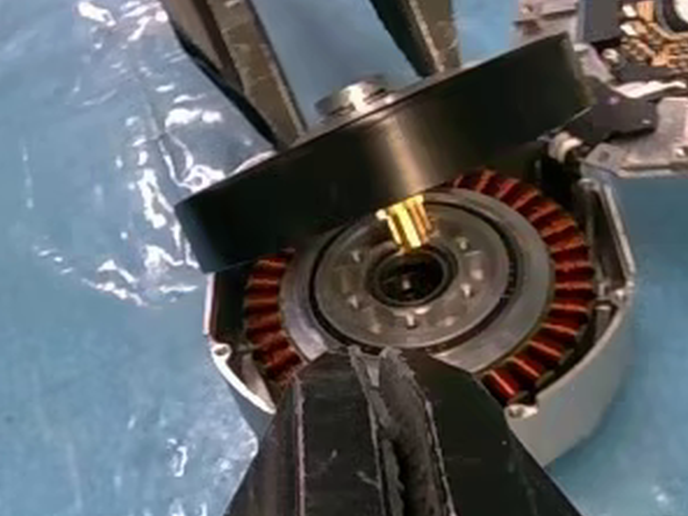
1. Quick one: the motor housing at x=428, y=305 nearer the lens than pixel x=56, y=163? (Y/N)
Y
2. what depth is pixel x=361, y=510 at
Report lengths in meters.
0.069
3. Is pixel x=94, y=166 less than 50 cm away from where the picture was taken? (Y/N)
Y
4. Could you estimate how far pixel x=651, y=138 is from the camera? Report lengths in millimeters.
195
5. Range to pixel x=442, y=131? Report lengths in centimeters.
14.5
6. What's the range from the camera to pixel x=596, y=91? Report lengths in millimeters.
203
